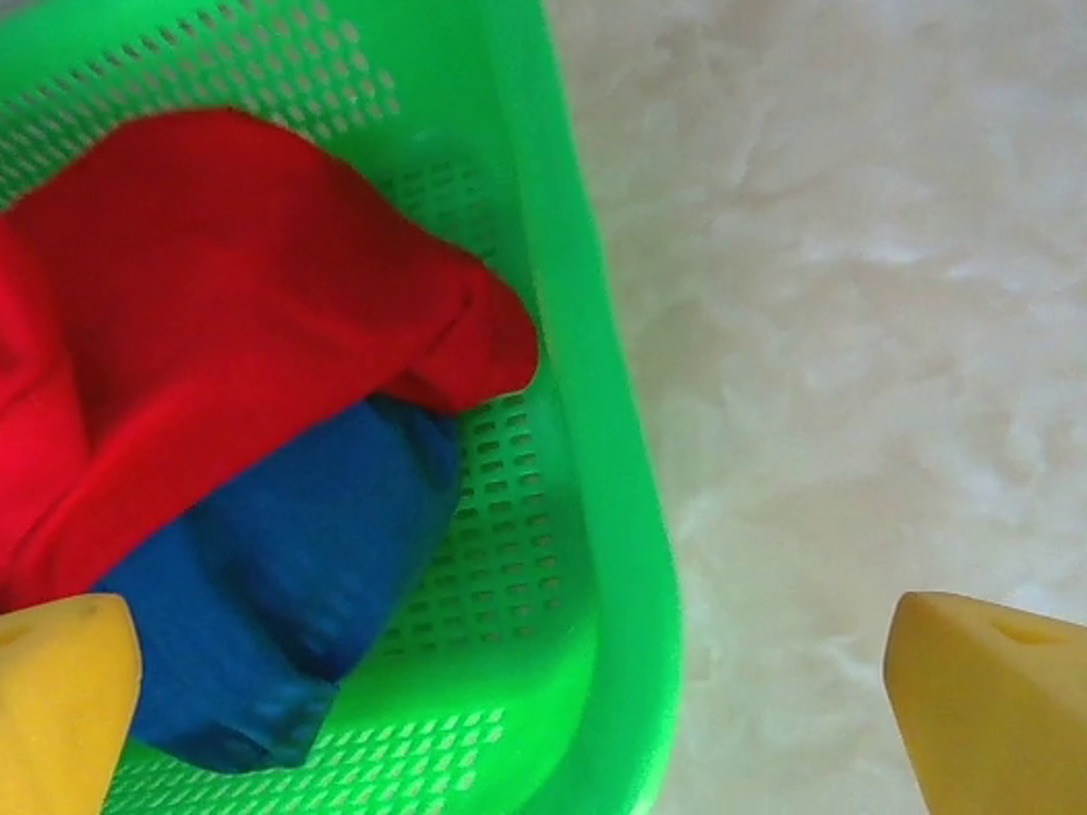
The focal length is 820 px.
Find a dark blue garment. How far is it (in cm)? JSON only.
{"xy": [278, 567], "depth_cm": 22.5}
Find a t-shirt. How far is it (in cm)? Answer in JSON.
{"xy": [197, 300], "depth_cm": 23.0}
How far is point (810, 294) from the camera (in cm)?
25.3
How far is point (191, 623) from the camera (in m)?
0.214
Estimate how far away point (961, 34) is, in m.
0.254
